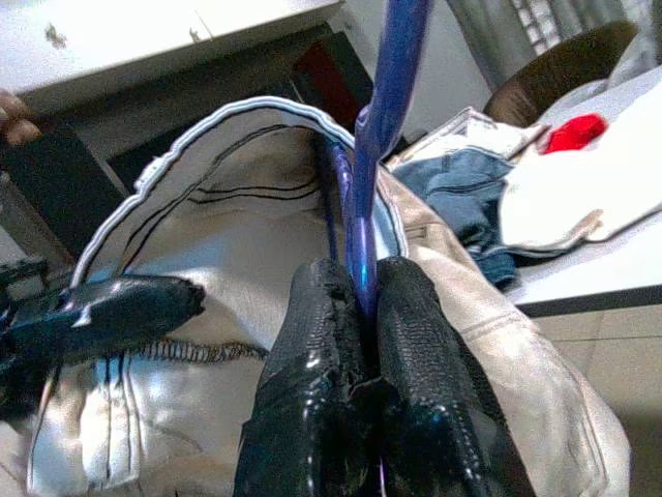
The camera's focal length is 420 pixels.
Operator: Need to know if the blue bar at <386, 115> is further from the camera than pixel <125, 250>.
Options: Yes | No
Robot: No
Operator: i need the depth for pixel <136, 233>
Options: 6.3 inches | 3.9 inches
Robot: 6.3 inches
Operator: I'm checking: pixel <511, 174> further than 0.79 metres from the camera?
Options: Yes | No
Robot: No
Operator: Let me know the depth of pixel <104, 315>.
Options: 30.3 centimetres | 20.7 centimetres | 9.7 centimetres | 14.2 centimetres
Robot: 14.2 centimetres
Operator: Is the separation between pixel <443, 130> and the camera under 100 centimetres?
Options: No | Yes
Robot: Yes
